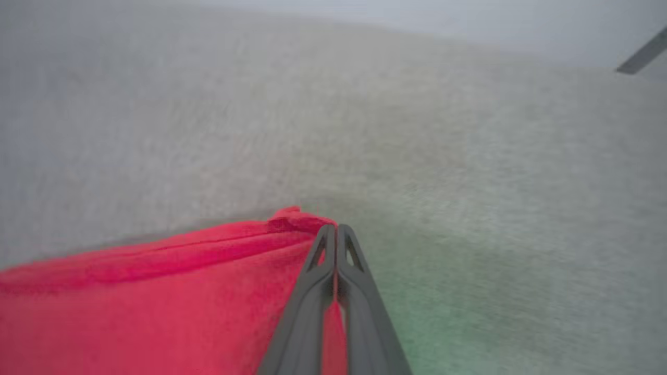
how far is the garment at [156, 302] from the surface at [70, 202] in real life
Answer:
About 4.3 inches, straight-line.
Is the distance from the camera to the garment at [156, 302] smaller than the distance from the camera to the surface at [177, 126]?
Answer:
yes
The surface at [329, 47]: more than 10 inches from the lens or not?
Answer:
no
